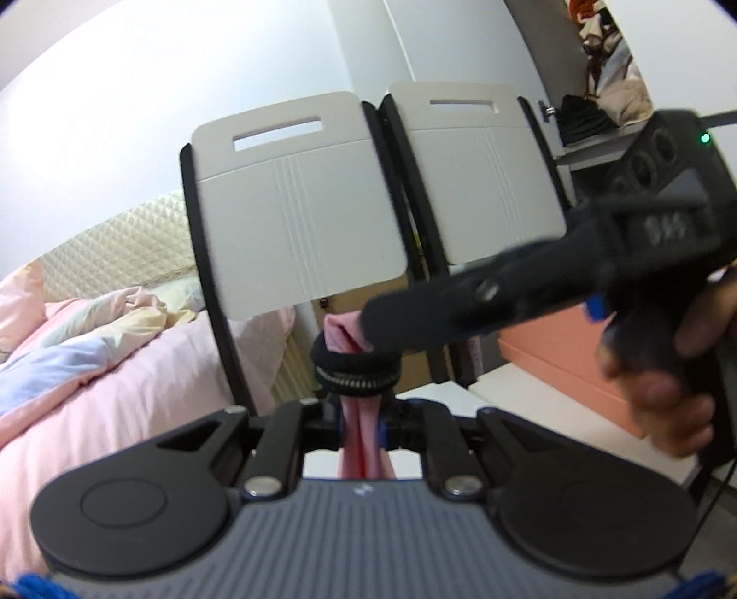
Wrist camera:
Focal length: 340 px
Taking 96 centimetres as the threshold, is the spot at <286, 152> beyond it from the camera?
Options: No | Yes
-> No
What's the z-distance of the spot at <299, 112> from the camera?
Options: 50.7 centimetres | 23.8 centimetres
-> 50.7 centimetres
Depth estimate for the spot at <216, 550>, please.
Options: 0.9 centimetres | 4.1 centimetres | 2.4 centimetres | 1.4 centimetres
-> 4.1 centimetres
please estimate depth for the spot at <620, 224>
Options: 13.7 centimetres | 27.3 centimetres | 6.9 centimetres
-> 6.9 centimetres
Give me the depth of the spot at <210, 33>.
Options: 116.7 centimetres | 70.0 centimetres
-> 116.7 centimetres
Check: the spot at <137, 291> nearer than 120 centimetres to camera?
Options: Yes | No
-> Yes
